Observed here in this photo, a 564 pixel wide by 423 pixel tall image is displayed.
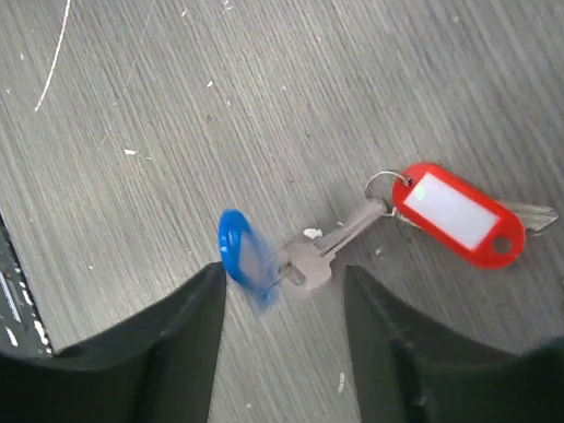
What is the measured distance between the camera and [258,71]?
183mm

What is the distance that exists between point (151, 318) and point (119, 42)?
16.8 centimetres

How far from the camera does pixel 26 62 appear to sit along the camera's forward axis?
243mm

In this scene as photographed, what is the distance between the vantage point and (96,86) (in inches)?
8.77

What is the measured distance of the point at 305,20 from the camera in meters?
0.172

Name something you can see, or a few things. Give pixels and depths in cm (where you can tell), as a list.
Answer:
- blue tag (244,256)
- red tag (455,216): 15.1 cm

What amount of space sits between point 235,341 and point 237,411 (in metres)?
0.037

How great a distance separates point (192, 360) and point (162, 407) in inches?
0.87

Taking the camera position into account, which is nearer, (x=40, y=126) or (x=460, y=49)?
(x=460, y=49)

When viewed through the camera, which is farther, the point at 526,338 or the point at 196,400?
the point at 526,338

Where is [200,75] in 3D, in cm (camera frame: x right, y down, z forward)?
(-3.7, -6.1, 19.6)

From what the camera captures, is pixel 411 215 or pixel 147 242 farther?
pixel 147 242

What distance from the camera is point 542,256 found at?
5.74 inches

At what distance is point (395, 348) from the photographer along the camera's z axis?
0.078m

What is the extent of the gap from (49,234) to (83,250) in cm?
2.8

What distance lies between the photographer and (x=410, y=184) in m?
0.158

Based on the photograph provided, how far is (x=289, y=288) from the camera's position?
18.7 centimetres

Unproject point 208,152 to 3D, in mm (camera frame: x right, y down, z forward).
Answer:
(-34, -27, 199)
